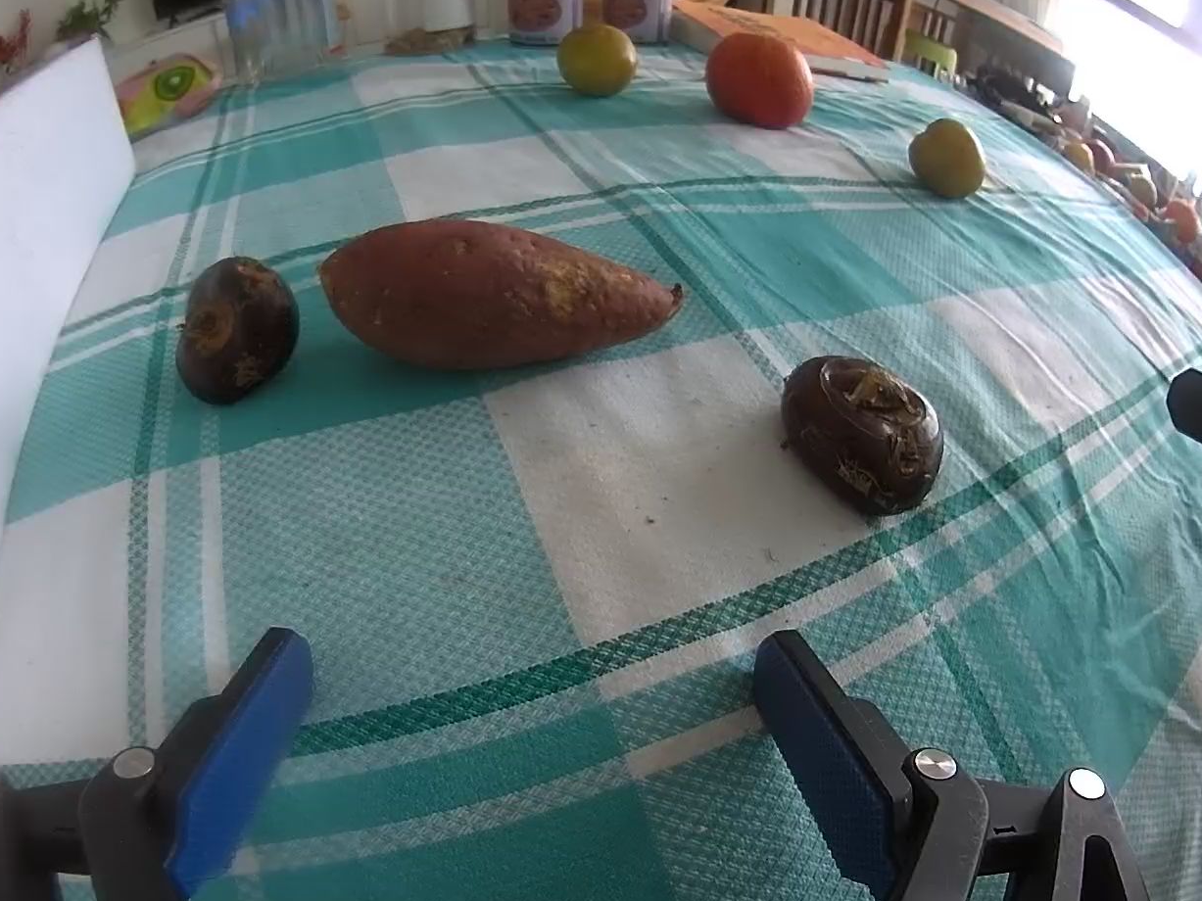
**When passing the sweet potato over to the red tomato-looking fruit seen at <756, 74>, does the object travel leftward in the photo?**
no

**On a slide of this picture viewed from its printed side, which way from the dark brown round tuber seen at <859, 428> is the sweet potato, left or right?**
left

**Turn this photo 90° to the right: does the dark brown round tuber end up below or above the dark wrinkly fruit seen at <239, 335>?**
below

**If a robot wrongly reported which side of the yellow-green fruit seen at <946, 154> the dark wrinkly fruit seen at <239, 335> is on, what did it report, right or left?**
right

**Dragging both straight at the camera, does the red tomato-looking fruit seen at <756, 74> reach it after the dark wrinkly fruit seen at <239, 335>?**
yes

**Imagine walking toward the camera from a point far beyond both objects along its line of sight. Which would you reach first, the red tomato-looking fruit seen at <756, 74> or the dark wrinkly fruit seen at <239, 335>?**
the red tomato-looking fruit

